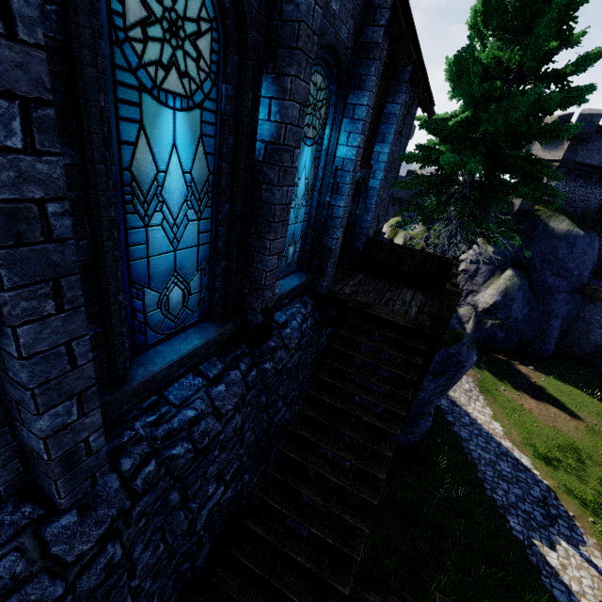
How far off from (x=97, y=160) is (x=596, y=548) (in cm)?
1846

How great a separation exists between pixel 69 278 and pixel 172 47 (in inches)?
85.5

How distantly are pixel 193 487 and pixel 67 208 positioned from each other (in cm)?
378

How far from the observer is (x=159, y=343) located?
3662mm

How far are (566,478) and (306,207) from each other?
17553mm

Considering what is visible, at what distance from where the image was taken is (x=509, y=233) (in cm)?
1008

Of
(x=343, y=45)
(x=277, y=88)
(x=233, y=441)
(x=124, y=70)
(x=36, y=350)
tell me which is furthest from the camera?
(x=343, y=45)

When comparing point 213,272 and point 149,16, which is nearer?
point 149,16

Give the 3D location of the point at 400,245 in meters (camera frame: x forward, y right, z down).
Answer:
(9.48, 3.12, -1.73)

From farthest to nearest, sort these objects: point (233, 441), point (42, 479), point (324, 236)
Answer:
1. point (324, 236)
2. point (233, 441)
3. point (42, 479)

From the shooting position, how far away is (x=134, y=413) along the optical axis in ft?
11.6

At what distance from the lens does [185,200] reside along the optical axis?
10.8ft

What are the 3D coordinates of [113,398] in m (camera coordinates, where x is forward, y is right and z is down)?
(3.00, -1.87, 0.97)

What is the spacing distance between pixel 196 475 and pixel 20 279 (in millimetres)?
3305

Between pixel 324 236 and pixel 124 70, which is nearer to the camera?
pixel 124 70

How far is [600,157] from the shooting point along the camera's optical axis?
23328 mm

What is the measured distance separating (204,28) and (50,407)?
349cm

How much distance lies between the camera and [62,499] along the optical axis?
8.34 ft

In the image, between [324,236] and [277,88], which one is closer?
[277,88]

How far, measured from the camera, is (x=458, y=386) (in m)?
18.3

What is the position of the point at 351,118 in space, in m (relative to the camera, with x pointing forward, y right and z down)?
(6.05, 1.01, -3.66)

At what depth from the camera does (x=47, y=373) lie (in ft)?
6.79

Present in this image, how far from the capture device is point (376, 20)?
5.36m
